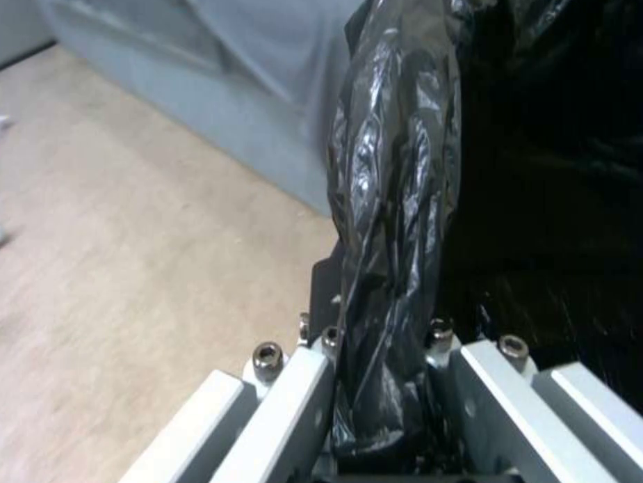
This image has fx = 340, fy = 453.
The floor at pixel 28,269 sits 0.654 meters from the camera.
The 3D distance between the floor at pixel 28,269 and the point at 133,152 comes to 0.301 meters.
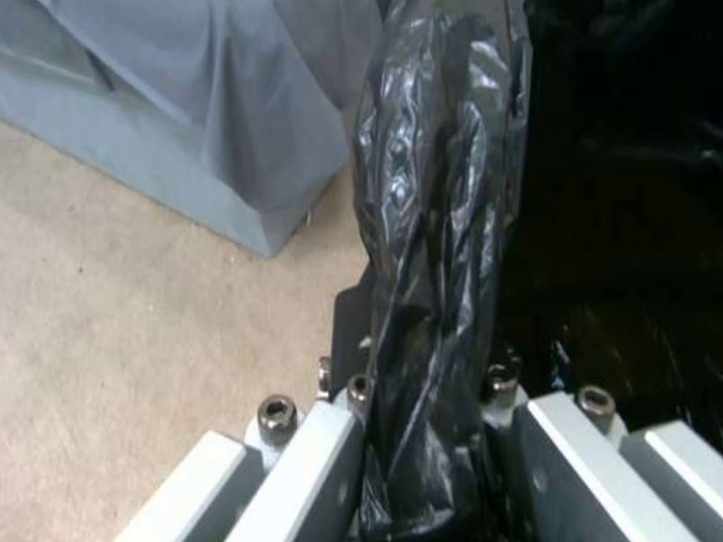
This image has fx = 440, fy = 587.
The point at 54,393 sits 0.555 meters from the camera.
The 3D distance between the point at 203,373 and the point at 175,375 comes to 0.036 meters.
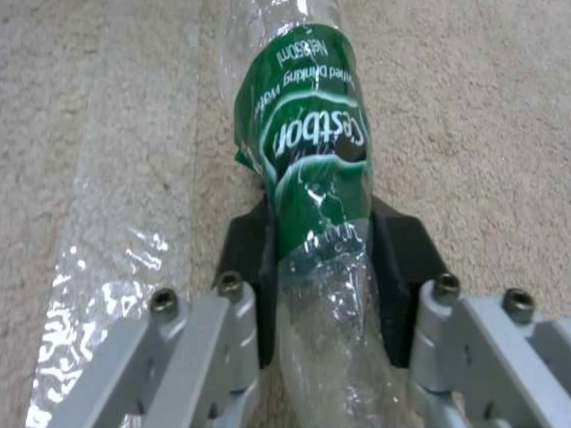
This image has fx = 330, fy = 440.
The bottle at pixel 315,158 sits 0.107 meters from the camera.
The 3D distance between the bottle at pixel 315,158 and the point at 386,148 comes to 0.113 meters.
